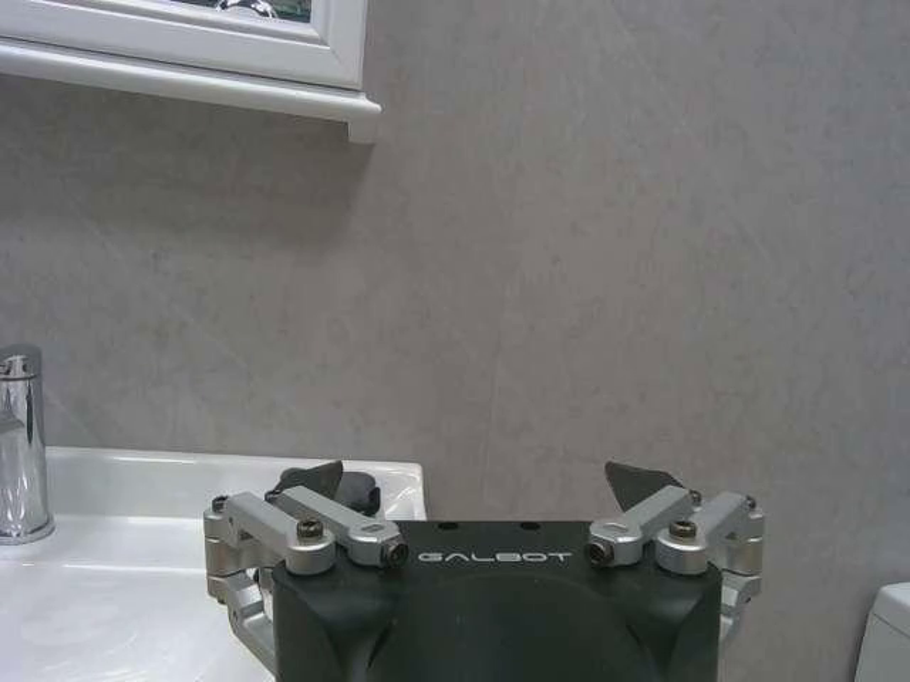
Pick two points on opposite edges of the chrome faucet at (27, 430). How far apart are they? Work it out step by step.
True size ≈ 19.5 cm
Opposite edges: (27, 345), (27, 542)
Size in pixels = 542 - 345 = 197 px
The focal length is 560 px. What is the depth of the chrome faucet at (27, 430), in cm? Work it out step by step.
Distance from the camera = focal length * true size / size in pixels = 560 * 19.5 / 197 = 55.4 cm
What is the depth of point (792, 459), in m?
0.741
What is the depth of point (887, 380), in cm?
73.9
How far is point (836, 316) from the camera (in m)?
0.715
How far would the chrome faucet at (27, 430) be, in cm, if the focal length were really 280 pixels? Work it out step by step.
Distance from the camera = focal length * true size / size in pixels = 280 * 19.5 / 197 = 27.7 cm
